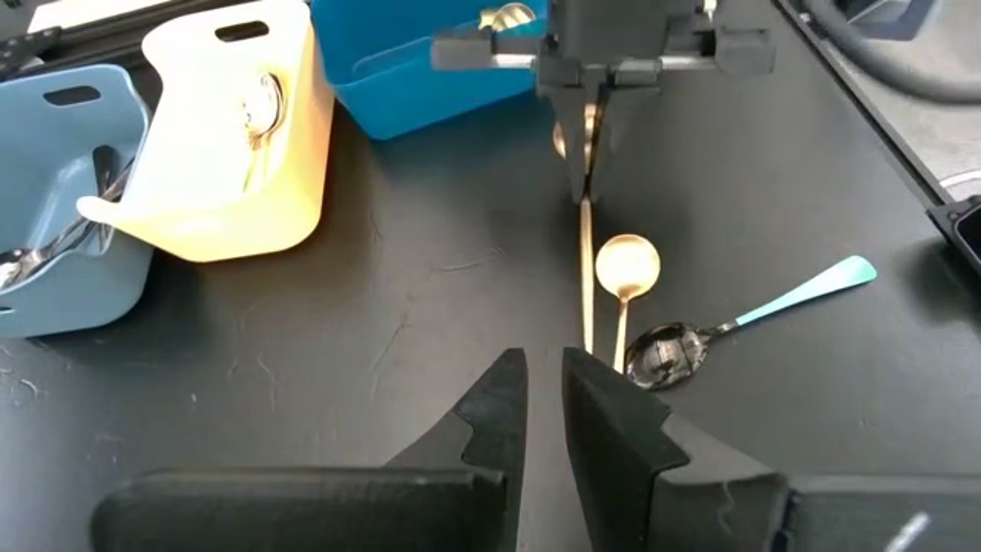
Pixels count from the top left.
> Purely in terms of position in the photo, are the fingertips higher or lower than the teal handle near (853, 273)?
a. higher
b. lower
b
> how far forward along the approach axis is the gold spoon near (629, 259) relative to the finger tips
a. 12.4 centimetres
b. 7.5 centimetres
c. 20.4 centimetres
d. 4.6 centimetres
c
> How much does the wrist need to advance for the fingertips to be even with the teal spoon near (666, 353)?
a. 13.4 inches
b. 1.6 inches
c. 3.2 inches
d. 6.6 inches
d
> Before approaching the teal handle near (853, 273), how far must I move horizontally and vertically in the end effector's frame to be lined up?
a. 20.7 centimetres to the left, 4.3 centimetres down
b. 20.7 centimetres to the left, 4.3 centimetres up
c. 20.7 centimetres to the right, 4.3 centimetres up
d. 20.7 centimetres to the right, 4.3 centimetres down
d
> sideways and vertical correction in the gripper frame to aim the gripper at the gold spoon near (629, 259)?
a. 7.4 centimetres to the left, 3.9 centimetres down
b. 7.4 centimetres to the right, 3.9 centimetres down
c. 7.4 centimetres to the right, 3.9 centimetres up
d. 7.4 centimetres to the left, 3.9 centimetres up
b
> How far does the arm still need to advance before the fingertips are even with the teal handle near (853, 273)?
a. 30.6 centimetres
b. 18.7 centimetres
b
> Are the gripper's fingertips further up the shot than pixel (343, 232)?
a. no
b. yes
a
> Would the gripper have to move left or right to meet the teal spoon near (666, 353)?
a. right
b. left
a
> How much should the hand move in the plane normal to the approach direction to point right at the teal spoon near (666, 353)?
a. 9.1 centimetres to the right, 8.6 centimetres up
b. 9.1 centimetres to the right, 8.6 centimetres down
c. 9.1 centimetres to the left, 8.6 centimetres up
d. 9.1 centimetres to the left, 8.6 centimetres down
b
